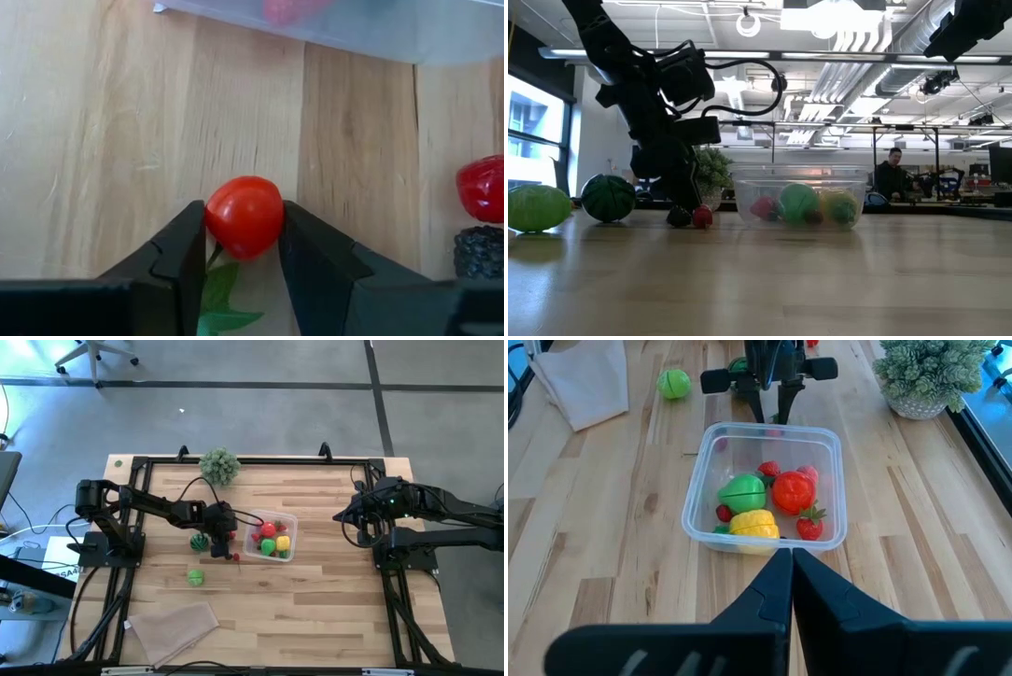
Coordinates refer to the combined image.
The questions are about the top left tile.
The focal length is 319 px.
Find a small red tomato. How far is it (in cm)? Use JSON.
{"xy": [244, 215], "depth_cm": 9.3}
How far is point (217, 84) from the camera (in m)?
0.124
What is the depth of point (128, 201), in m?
0.117
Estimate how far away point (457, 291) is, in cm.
3.6
